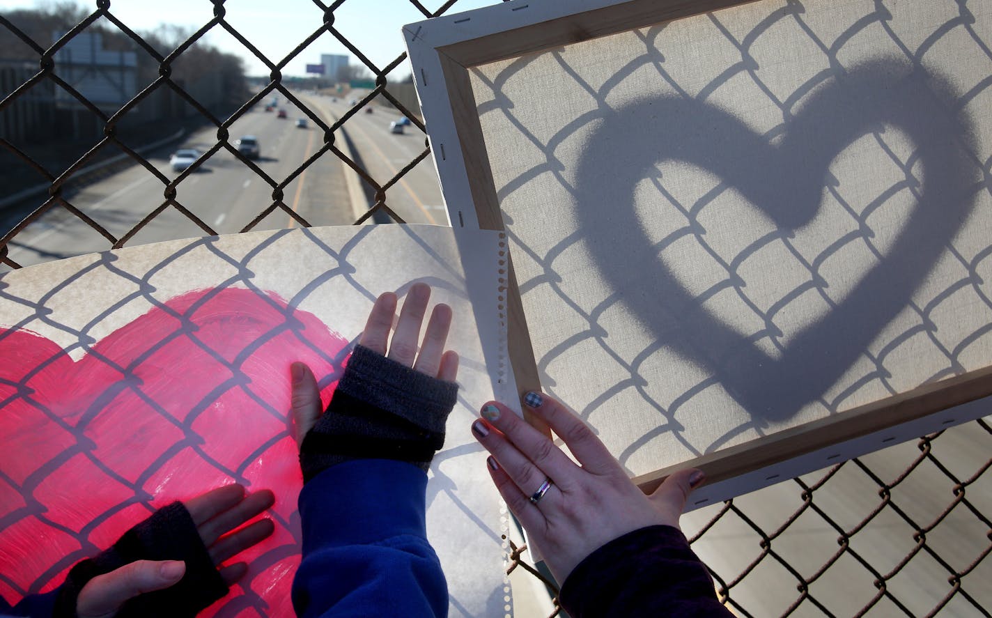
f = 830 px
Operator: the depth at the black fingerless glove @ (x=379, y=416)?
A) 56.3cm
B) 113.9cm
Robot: A)
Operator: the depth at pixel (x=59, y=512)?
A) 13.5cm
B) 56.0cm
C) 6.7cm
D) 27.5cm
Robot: B)
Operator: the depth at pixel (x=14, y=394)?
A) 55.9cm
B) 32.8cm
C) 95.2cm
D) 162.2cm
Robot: A)
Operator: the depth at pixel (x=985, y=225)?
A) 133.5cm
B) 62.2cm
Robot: B)
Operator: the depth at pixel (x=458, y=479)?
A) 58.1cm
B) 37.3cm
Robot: A)
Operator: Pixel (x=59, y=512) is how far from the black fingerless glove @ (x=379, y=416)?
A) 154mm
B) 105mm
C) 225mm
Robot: C)
